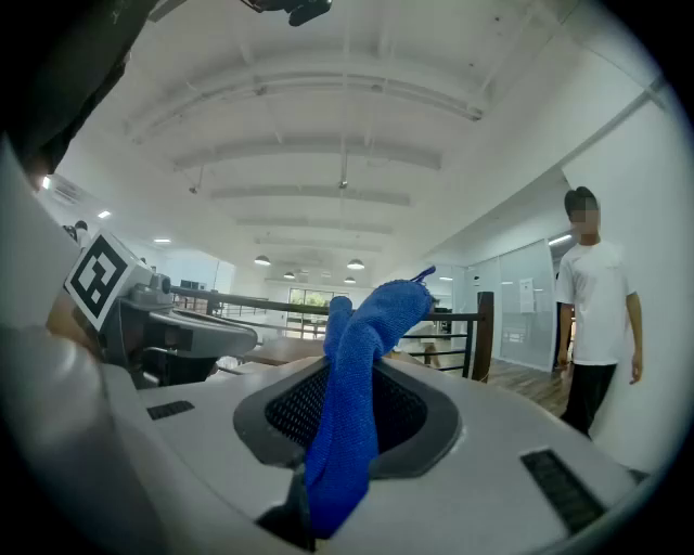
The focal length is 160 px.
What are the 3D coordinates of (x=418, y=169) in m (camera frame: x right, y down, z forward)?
(1.298, -2.020, 2.661)

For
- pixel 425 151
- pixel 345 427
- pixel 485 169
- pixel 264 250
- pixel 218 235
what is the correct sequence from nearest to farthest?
pixel 345 427, pixel 485 169, pixel 425 151, pixel 218 235, pixel 264 250

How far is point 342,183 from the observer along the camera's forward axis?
233.3 centimetres

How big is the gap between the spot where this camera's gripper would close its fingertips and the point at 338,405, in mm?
34

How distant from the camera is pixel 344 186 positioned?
238.1 centimetres

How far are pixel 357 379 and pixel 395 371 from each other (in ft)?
0.072

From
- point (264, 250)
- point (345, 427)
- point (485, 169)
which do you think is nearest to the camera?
point (345, 427)

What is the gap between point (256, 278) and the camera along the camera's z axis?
5883 millimetres

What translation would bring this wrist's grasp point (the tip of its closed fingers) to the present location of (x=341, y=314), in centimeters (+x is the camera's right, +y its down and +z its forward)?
(0.1, -2.4, 1.5)

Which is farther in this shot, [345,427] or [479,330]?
[479,330]

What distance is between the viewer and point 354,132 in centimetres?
211.0

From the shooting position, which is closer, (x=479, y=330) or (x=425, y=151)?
(x=479, y=330)

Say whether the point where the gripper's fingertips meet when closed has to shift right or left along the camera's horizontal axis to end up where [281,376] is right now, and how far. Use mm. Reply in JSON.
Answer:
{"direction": "left", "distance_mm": 27}

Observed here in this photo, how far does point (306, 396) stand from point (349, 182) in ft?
12.572

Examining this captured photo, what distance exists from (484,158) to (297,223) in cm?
450.4

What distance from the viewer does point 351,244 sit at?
574.1 centimetres

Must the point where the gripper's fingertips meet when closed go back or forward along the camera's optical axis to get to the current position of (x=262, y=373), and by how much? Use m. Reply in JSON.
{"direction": "back", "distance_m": 0.035}

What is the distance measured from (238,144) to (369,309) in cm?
368.5

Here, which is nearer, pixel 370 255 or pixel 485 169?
pixel 485 169

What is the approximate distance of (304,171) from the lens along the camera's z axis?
9.681 ft

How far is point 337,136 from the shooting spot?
217.7cm

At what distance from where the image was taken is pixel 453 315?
1480 millimetres

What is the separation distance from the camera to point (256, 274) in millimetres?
5889

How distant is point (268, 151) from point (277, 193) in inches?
47.42

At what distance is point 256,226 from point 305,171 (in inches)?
105.80

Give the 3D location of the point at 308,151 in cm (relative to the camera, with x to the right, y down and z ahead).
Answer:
(-69.0, -211.6, 234.6)

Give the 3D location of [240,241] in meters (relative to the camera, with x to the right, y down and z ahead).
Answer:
(-3.779, -1.216, 5.028)
